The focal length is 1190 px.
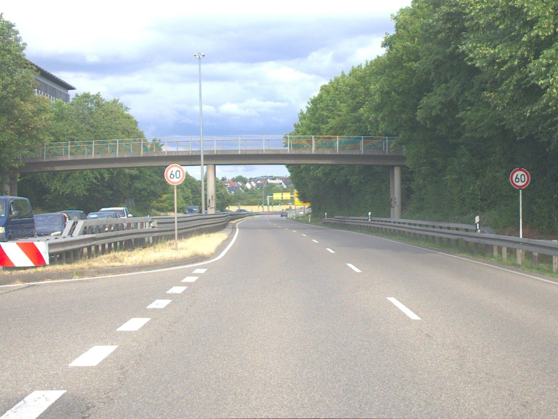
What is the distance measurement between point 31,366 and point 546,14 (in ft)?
59.8

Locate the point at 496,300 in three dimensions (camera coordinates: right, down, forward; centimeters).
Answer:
(349, 144, 1909)

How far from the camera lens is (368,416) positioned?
855cm

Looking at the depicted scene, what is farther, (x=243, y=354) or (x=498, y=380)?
(x=243, y=354)

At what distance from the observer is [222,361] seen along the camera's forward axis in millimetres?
11442

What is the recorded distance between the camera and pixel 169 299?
18650mm

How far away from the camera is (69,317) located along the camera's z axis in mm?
15791

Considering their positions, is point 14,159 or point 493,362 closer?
point 493,362

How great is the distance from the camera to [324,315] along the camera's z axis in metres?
16.3

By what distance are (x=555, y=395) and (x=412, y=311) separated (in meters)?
7.57

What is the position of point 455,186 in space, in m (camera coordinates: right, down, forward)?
(10.71, -1.37, 72.48)

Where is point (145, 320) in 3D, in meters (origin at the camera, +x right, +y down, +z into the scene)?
(-1.72, 1.41, 15.38)

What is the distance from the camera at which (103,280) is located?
75.1 ft

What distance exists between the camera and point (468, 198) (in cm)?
6585

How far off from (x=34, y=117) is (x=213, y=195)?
14024 mm

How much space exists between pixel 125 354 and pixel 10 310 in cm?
522

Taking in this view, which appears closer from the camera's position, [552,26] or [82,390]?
[82,390]

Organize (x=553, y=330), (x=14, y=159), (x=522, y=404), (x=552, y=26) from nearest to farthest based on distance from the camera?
(x=522, y=404) < (x=553, y=330) < (x=552, y=26) < (x=14, y=159)

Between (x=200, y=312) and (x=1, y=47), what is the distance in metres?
65.5

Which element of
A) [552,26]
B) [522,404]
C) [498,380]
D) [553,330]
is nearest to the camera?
[522,404]

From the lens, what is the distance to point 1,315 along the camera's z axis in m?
16.1

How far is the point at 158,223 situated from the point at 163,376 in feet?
128

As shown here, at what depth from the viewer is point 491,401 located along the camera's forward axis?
30.4ft
